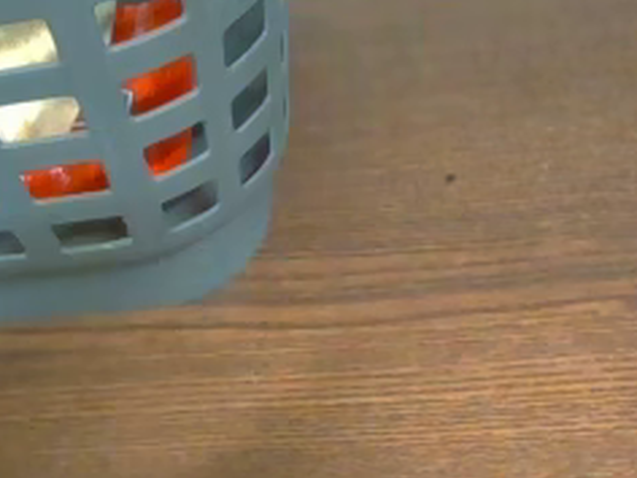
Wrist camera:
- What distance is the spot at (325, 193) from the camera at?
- ~12.4 in
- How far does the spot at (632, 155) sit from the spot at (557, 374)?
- ~3.8 in
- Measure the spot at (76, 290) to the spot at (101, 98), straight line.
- ~3.6 in
